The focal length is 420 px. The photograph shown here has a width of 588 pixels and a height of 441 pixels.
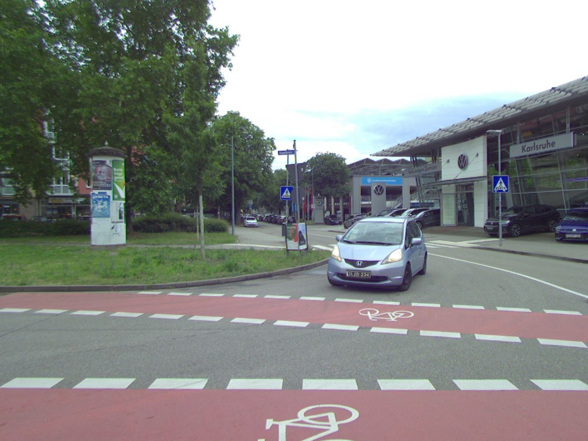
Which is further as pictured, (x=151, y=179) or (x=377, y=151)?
(x=377, y=151)

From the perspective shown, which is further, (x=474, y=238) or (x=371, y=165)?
(x=371, y=165)

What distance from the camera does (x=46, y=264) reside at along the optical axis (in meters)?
13.8

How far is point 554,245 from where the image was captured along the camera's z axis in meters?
18.0

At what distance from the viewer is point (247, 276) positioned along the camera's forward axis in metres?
10.6

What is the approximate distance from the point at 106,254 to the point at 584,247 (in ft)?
61.1

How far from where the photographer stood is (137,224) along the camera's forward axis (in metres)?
32.5

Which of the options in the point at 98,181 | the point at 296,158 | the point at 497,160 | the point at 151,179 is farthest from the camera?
the point at 497,160

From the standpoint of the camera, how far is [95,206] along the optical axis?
57.5 ft

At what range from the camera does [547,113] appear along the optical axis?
25149 mm

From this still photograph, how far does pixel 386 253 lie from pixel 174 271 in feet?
17.5

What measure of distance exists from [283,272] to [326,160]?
53.4m

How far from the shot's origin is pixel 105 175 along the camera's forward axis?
17540mm

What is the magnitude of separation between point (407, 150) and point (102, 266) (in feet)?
110

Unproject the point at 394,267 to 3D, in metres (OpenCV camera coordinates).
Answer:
(2.03, 0.90, 8.54)

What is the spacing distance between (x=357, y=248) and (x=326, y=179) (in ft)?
186

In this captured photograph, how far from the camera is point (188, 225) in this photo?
34438 millimetres

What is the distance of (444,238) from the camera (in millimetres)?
24324

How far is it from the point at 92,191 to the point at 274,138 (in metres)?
52.2

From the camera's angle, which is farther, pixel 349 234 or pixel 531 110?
pixel 531 110

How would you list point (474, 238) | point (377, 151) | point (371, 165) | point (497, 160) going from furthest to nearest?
point (371, 165) > point (377, 151) > point (497, 160) > point (474, 238)

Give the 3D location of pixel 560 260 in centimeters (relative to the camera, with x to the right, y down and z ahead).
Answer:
(881, 128, 1400)

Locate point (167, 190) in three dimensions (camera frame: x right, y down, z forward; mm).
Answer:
(-7591, -1709, 25476)
